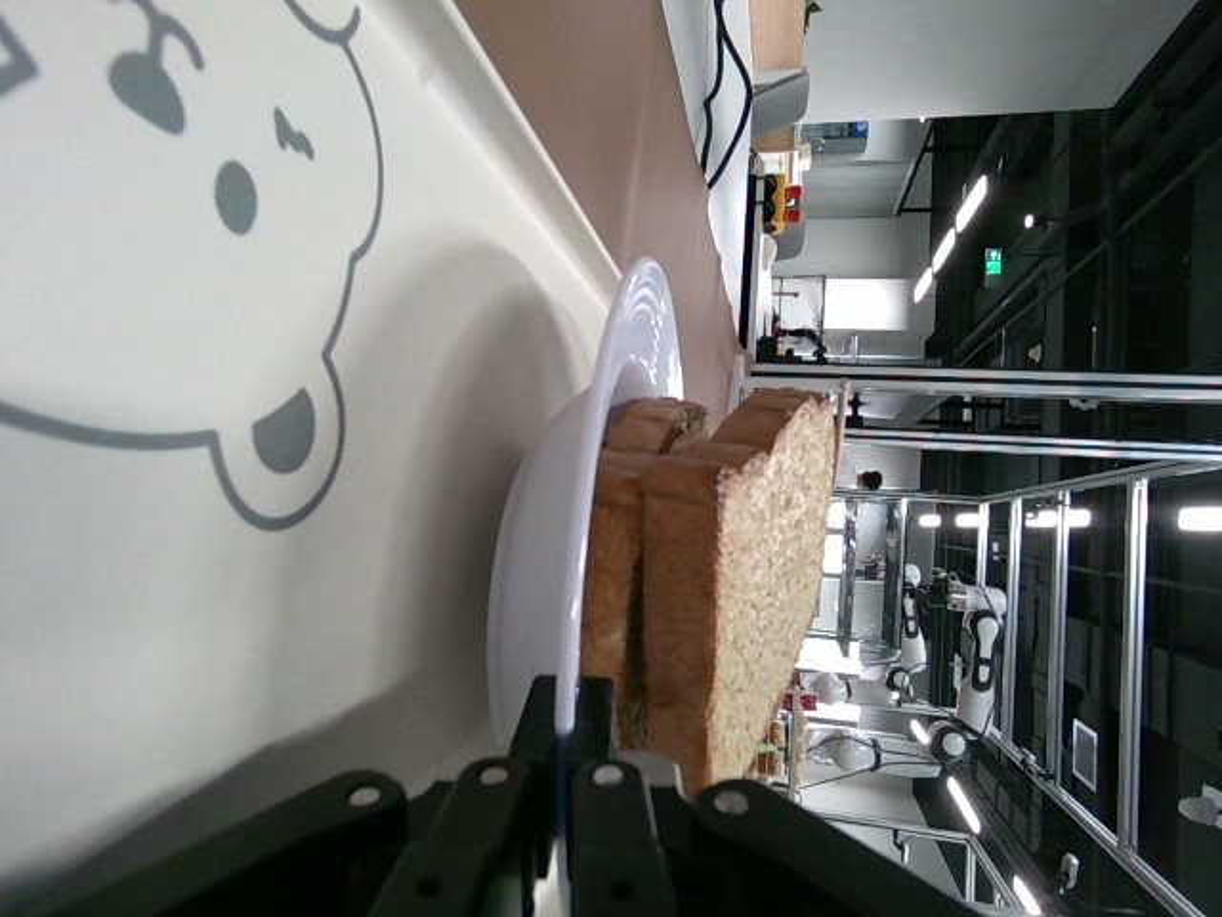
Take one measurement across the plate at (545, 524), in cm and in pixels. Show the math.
Real size ~ 14.4 cm
Opposite edges: (498, 738), (655, 263)
Size in pixels = sqrt((655 - 498)**2 + (738 - 263)**2) = 500 px
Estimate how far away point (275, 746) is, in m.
0.13
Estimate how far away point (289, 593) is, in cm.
13.2
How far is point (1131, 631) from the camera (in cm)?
218.8
